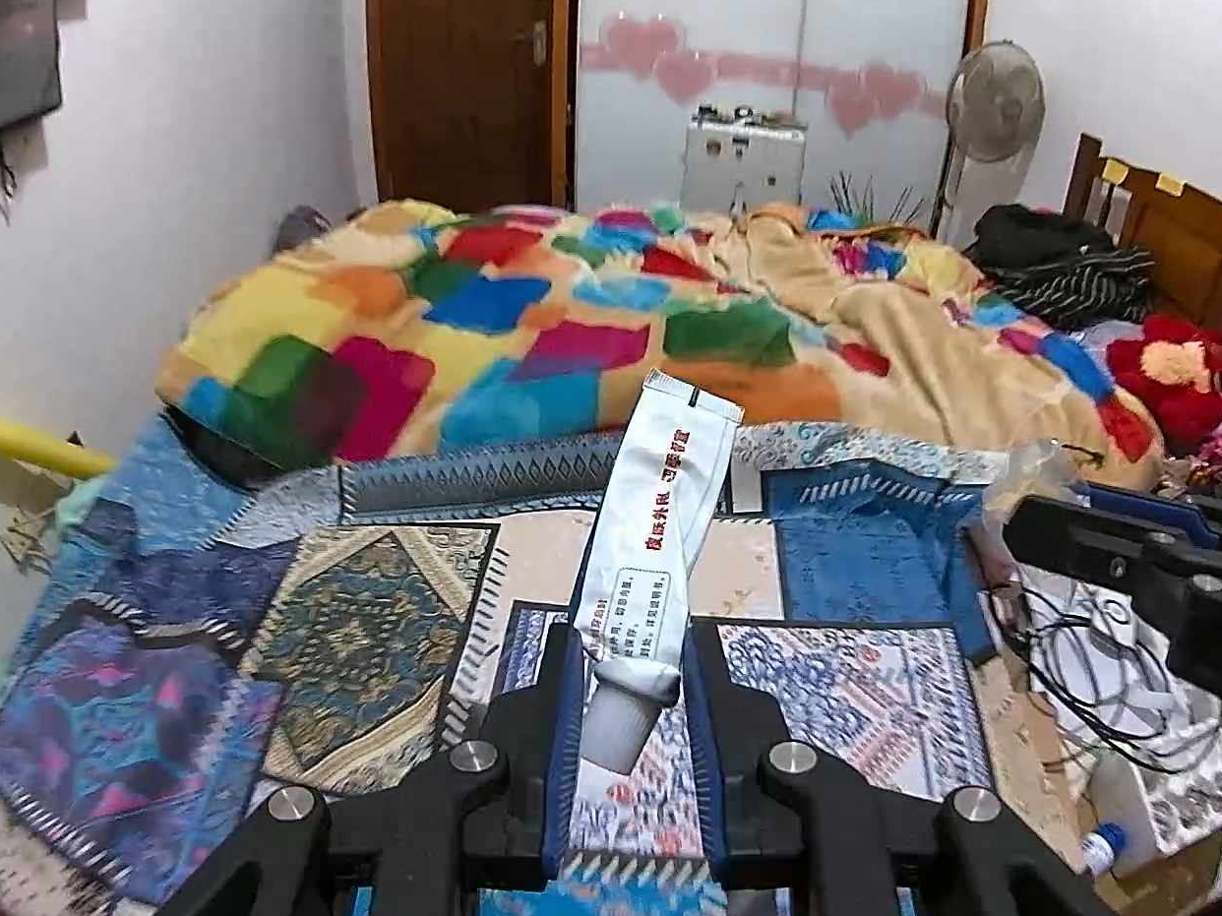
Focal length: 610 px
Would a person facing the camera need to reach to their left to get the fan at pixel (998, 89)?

yes

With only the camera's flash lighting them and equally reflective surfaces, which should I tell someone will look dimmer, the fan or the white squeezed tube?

the fan

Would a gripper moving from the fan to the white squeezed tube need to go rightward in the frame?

no

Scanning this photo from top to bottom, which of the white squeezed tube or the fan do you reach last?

the white squeezed tube

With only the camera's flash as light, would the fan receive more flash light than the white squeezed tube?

no

